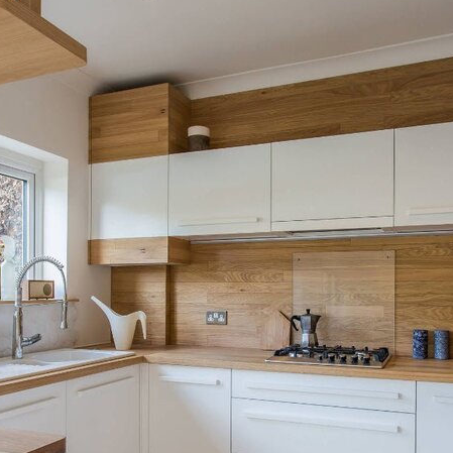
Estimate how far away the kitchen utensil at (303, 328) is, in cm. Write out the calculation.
Edge pixels: (305, 309), (305, 347)
True size ≈ 21.1 cm
Size in the image = 347 - 309 = 38 px
Focal length ≈ 500 px
Depth = focal length * true size / size in the image = 500 * 21.1 / 38 = 277.6 cm
